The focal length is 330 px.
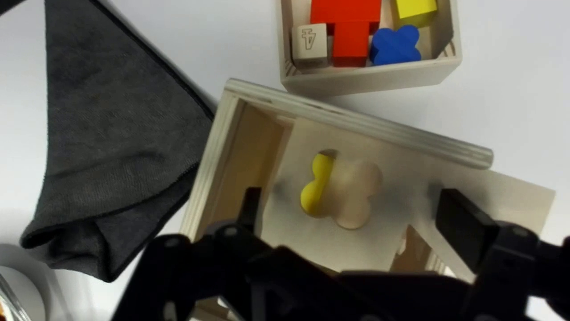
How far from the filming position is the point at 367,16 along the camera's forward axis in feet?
0.892

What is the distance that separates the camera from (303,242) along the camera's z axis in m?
0.175

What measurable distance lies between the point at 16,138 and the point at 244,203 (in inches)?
14.49

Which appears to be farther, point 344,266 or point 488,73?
point 488,73

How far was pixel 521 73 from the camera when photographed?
277 millimetres

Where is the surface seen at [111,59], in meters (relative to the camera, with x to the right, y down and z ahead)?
(-0.184, -0.108, 0.343)

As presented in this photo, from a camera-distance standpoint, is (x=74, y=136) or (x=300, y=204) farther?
(x=74, y=136)

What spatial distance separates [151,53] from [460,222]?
0.319 meters

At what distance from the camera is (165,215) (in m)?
0.330

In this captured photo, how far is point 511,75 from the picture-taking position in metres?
0.278

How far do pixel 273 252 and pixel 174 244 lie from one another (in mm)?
33

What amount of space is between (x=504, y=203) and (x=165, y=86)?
302 millimetres

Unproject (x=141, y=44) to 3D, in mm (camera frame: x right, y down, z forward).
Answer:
(-150, -120, 336)

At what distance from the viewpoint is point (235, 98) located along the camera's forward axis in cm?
17.4

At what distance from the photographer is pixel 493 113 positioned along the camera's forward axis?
0.921 ft

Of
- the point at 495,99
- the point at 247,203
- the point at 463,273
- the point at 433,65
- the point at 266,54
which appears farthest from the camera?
the point at 266,54

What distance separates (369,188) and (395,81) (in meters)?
0.139

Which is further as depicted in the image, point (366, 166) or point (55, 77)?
point (55, 77)

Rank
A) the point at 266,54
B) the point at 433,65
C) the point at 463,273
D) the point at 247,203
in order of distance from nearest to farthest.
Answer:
1. the point at 247,203
2. the point at 463,273
3. the point at 433,65
4. the point at 266,54

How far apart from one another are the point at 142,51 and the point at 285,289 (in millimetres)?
329

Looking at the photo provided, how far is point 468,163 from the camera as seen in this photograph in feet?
0.501

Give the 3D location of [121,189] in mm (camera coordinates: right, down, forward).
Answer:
(-150, 25, 295)

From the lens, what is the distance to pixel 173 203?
328 mm
